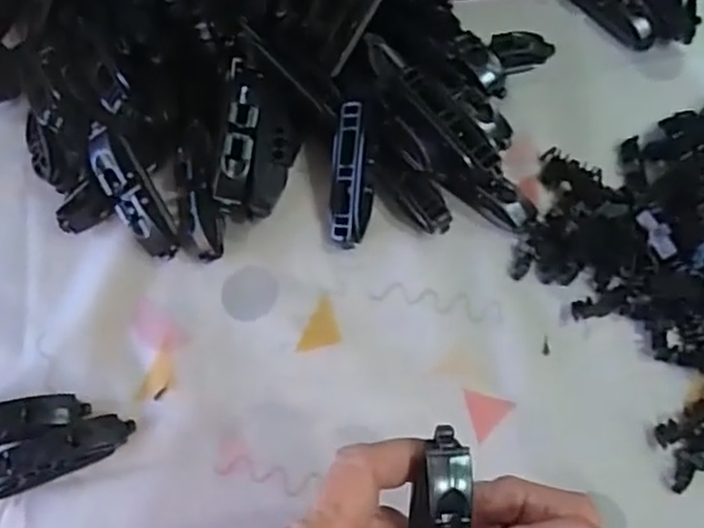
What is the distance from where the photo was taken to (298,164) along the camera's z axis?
42.9cm

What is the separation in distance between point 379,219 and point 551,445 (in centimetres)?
15.3

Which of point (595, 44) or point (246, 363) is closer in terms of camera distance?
point (246, 363)

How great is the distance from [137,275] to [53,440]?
9.9cm

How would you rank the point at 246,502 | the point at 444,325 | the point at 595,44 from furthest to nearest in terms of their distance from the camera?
the point at 595,44, the point at 444,325, the point at 246,502

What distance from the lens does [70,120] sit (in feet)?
1.319

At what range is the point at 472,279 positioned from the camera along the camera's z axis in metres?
0.389

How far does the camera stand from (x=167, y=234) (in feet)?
1.312

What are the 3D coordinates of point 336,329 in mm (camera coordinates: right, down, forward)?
(-8, 35, 386)

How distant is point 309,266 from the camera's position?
40.2cm

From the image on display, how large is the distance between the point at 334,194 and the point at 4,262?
7.51 inches

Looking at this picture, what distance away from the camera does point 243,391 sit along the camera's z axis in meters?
0.369

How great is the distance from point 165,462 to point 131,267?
0.111m

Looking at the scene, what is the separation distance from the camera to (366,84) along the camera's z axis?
0.422 m

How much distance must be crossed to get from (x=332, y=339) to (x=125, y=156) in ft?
0.493

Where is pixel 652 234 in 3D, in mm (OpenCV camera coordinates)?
(158, -15, 381)

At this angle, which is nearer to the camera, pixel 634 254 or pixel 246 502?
pixel 246 502

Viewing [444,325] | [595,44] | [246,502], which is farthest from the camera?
[595,44]

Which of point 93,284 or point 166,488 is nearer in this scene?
point 166,488

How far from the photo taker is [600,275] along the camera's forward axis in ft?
1.275

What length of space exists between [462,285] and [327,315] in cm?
7.4

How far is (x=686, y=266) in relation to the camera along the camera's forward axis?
1.233ft

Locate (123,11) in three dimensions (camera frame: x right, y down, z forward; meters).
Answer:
(-0.127, -0.140, 0.409)
